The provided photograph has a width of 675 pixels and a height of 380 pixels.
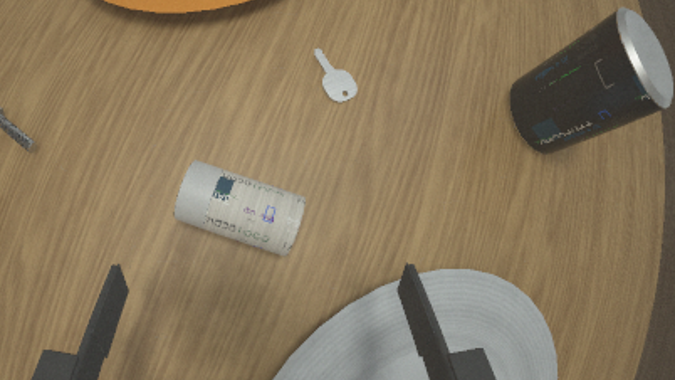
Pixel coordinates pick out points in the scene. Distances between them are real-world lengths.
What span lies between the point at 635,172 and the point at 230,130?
41.0 cm

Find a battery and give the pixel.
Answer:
[239,207]

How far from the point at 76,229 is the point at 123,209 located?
0.108 ft

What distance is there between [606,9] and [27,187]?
25.26 inches

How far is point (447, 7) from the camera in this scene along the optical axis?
0.884 feet

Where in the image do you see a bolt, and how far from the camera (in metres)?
(0, 120), 0.156 metres

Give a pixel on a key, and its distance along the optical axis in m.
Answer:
[334,81], 0.225 m

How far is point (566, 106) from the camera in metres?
0.209

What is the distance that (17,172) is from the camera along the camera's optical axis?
164mm

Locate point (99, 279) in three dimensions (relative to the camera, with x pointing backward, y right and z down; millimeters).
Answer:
(-171, -132, 53)

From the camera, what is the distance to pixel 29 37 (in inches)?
6.93

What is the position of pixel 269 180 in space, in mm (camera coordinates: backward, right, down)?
(-207, -39, -5)

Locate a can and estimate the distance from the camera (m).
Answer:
(593, 84), 0.183 m

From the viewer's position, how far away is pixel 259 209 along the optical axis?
170 mm

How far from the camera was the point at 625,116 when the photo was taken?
0.179 meters

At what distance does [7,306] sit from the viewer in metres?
0.149

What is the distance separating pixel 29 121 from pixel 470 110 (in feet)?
1.006

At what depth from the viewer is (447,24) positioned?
0.870 ft
